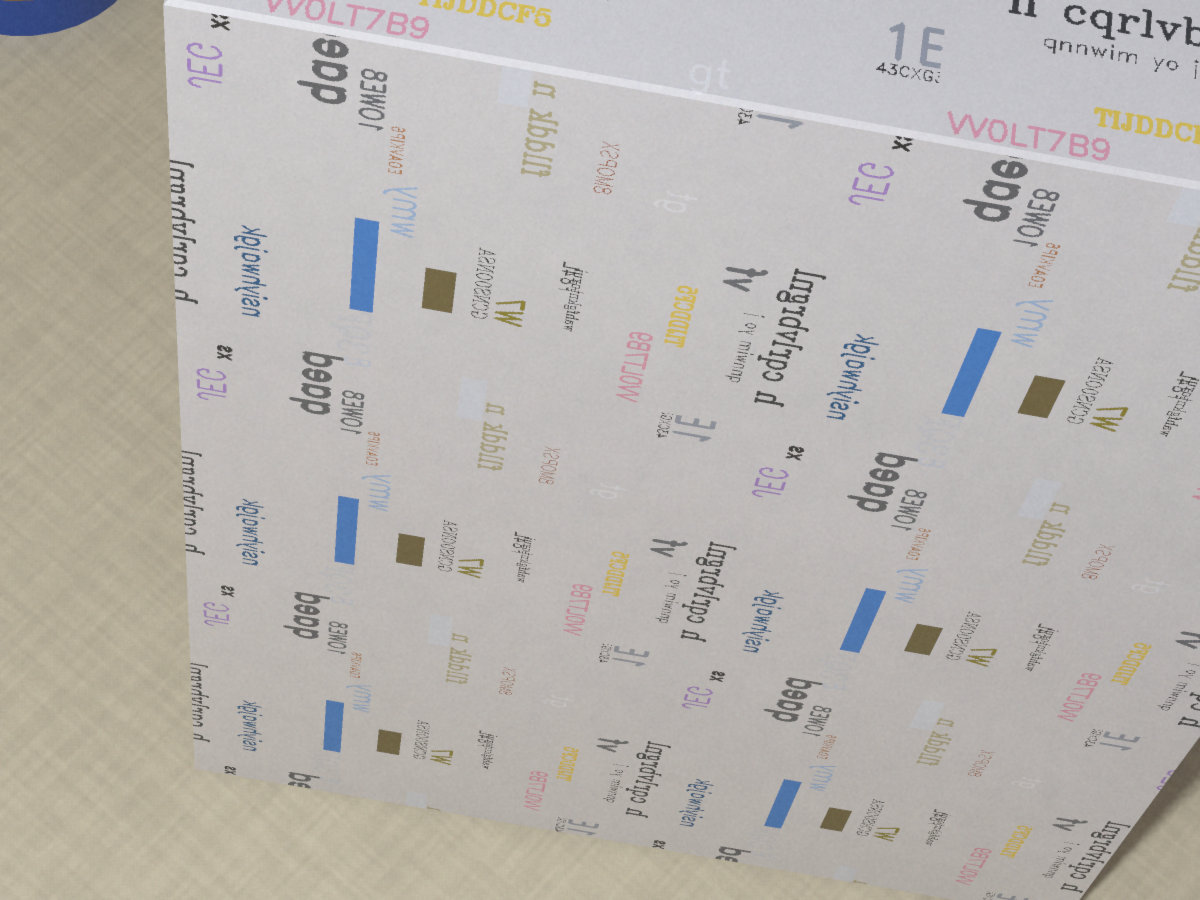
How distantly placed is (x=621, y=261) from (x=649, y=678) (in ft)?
0.504

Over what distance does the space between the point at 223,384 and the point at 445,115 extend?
0.321ft

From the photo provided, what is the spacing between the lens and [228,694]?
638mm

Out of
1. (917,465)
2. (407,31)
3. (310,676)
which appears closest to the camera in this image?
(407,31)

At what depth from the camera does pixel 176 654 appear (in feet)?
2.269

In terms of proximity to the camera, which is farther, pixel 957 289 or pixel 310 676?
pixel 310 676

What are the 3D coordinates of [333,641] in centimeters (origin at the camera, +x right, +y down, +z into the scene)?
(-5.2, 3.7, 60.6)

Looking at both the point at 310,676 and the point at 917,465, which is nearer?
the point at 917,465

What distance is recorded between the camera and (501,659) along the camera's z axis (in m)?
0.602

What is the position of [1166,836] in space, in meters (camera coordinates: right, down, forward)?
(0.127, 0.087, 0.696)

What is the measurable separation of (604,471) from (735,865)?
18.2 centimetres

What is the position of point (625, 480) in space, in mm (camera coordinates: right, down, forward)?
(4, 5, 528)

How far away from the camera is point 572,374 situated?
1.634ft

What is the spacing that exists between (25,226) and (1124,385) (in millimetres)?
342

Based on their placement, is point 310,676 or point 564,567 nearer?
point 564,567

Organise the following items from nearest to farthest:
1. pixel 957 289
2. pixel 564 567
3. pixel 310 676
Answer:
pixel 957 289 < pixel 564 567 < pixel 310 676

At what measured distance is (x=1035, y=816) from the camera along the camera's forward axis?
0.634 m

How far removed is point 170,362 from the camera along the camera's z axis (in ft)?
2.377

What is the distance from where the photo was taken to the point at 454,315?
48.7 centimetres

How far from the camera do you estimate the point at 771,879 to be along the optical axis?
682mm

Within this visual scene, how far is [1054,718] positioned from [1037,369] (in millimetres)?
132

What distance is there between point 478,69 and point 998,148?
72mm

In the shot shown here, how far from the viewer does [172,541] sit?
0.704 m
